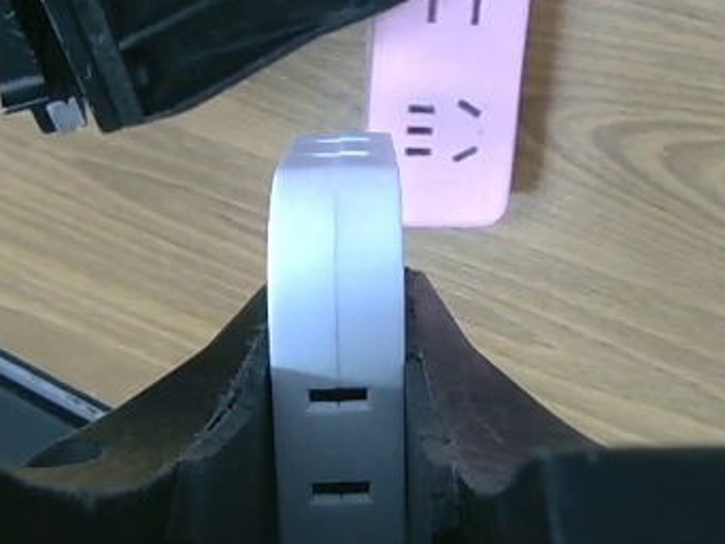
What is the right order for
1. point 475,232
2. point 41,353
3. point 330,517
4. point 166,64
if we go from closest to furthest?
point 330,517 → point 166,64 → point 475,232 → point 41,353

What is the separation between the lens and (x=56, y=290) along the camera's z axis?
0.38 metres

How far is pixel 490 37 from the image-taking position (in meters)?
0.23

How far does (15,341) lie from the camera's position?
1.312 ft

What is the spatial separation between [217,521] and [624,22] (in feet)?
0.67

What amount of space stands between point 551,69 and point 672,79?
0.04 metres

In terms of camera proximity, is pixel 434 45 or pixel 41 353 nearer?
pixel 434 45

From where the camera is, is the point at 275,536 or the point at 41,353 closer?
the point at 275,536

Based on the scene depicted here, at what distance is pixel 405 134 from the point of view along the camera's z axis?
0.781 ft

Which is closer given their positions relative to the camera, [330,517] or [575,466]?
[575,466]

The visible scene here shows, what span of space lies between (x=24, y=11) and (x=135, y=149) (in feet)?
0.54

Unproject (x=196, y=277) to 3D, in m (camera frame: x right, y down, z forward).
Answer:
(-0.066, 0.002, 0.339)

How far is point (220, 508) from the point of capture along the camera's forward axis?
0.271 feet

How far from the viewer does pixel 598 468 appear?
37mm

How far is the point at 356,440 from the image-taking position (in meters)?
0.11

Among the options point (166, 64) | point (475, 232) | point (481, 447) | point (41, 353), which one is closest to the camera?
point (481, 447)

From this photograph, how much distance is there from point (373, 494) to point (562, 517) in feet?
0.23

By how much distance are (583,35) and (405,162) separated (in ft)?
0.22

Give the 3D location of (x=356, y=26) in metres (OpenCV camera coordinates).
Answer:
(-0.002, -0.082, 0.274)

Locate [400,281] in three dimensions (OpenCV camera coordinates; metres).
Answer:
(0.005, 0.001, 0.102)

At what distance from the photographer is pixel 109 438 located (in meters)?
0.08

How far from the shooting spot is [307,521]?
0.11 meters

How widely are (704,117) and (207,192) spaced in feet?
0.59
